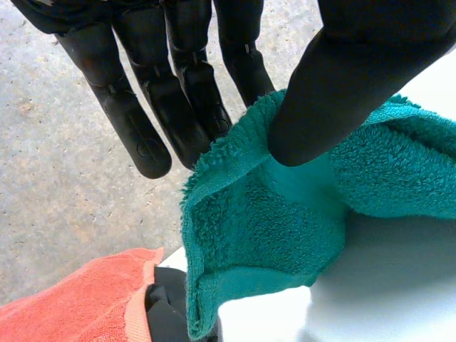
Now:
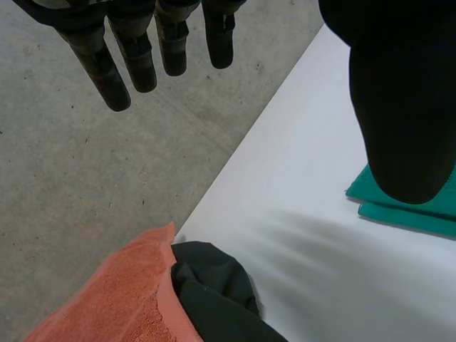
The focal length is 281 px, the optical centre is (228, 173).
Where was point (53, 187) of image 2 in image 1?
[66, 182]
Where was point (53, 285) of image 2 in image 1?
[29, 276]
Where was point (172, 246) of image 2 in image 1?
[155, 268]
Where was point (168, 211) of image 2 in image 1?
[161, 237]
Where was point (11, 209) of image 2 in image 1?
[20, 191]
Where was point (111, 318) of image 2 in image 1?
[75, 317]
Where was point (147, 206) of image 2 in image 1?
[144, 226]
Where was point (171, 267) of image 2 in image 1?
[148, 286]
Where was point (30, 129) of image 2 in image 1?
[65, 126]
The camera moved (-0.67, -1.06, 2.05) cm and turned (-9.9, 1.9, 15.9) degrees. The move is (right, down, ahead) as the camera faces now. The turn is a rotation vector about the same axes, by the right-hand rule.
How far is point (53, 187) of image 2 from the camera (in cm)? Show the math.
Same point in image 1: (66, 182)
Lens distortion: small
Without the rotation = (66, 182) rotated by (9.9, -1.9, -15.9) degrees = (56, 180)
Disparity in y = 180 - 187 = -7 px, too small to triangulate
Estimated depth ≈ 51.9 cm
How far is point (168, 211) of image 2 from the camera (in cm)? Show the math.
Same point in image 1: (161, 237)
Lens distortion: small
Without the rotation = (161, 237) rotated by (9.9, -1.9, -15.9) degrees = (166, 205)
Disparity in y = 205 - 211 = -6 px, too small to triangulate
Estimated depth ≈ 60.7 cm
